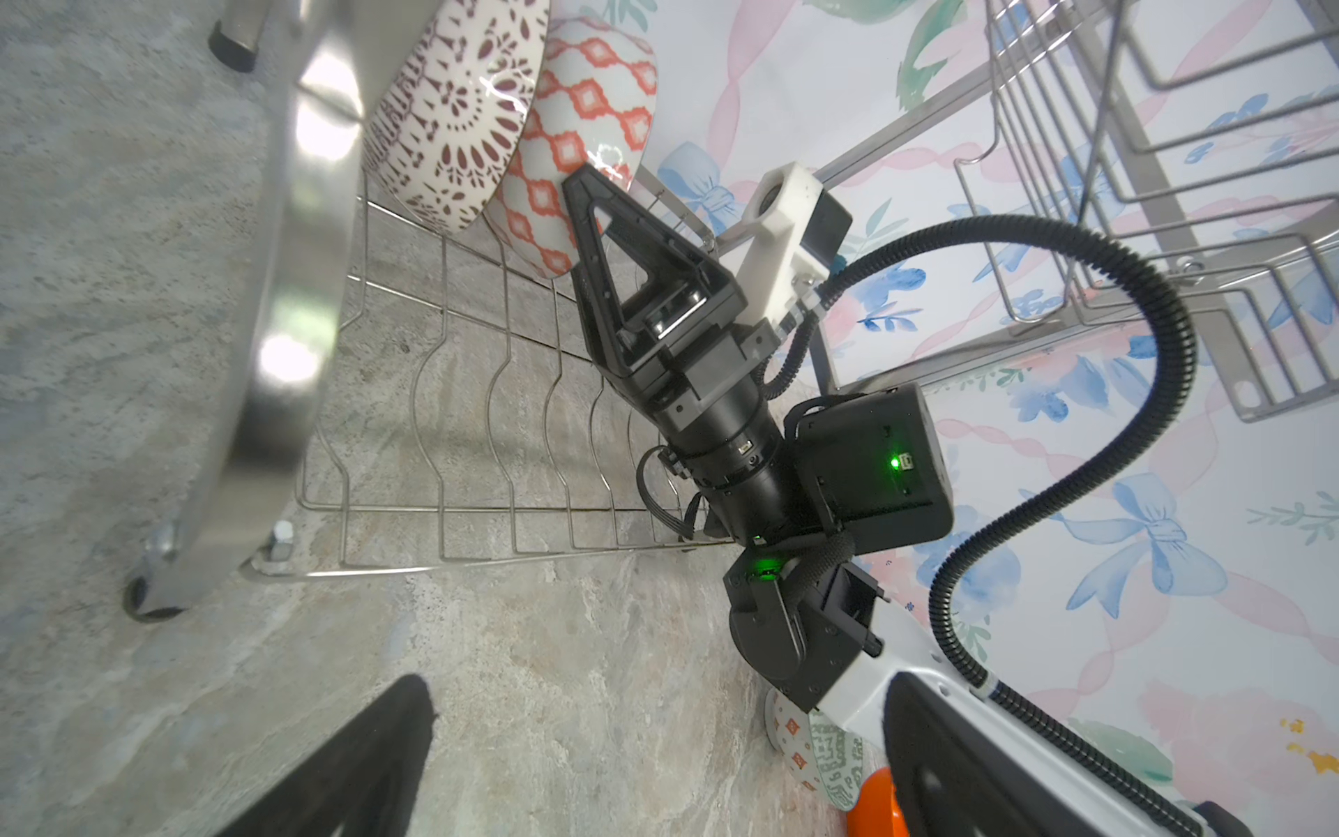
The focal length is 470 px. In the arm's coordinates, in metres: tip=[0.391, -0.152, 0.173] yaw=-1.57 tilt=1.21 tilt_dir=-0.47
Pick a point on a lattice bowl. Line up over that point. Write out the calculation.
Lattice bowl: at (592, 109)
Going straight down, the gripper lands at: (334, 714)
Gap right in the image ≈ -0.022 m (as if seen from straight overhead; perspective puts the point's pixel right of the landing spot)
Gap up in the image ≈ 0.185 m
Image right, in the arm's axes = (cos(yaw), sin(yaw)) = (cos(-1.57), sin(-1.57)) = (0.001, -1.000)
Image up, in the arm's axes = (-sin(yaw), cos(yaw)) = (1.000, 0.001)
Move = gap right * image right + gap up * image up = -0.022 * (0.001, -1.000) + 0.185 * (1.000, 0.001) = (0.185, 0.022) m
Target = tip + move = (0.391, -0.152) + (0.185, 0.022) = (0.576, -0.130) m
Length of the move = sqrt(0.185^2 + 0.022^2) = 0.186 m
Lined up already (within 0.02 m)? 0.186 >= 0.02, so no
